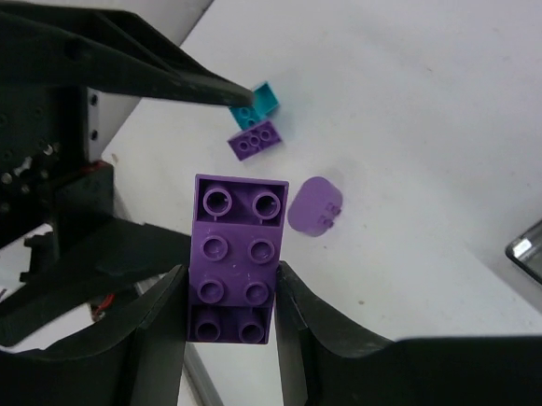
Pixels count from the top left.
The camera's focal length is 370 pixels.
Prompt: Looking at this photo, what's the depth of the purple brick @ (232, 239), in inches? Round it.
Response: 5 inches

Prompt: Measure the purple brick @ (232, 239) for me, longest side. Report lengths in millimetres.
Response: 60 millimetres

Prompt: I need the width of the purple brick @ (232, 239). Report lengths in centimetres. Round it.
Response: 3 centimetres

